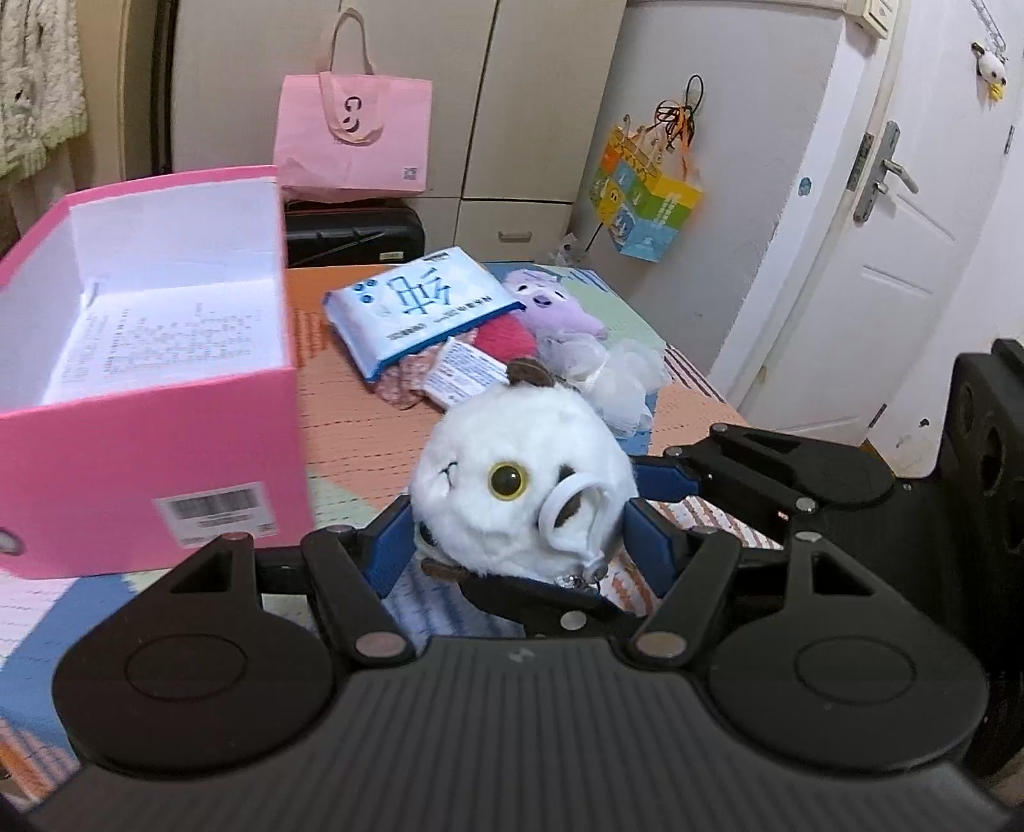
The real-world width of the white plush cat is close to 63 millimetres.
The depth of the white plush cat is 132 millimetres.
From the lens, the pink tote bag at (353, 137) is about 799 millimetres away.
